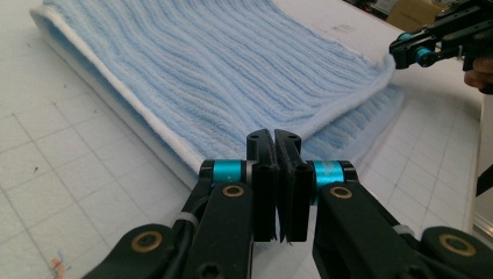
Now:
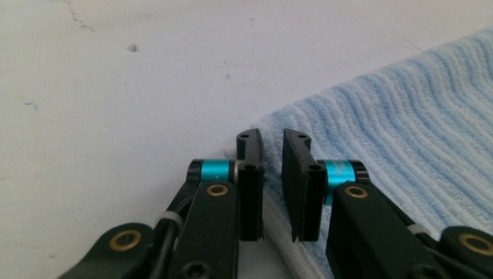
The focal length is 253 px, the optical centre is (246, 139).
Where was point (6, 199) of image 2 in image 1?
out of view
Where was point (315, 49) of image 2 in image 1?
out of view
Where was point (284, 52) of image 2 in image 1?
out of view
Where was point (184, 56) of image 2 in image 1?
out of view
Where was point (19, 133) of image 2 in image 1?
out of view
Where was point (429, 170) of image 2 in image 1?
[175, 41]
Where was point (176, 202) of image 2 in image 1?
on the gripper
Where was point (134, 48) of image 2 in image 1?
out of view
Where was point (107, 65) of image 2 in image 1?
out of view
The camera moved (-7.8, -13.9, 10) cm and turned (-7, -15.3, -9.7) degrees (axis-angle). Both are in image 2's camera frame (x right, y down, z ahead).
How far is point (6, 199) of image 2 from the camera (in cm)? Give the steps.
In image 1: out of view, so can't triangulate
Depth ≈ 9.5 cm
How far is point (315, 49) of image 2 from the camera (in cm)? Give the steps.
In image 1: out of view, so can't triangulate
Depth ≈ 17.3 cm
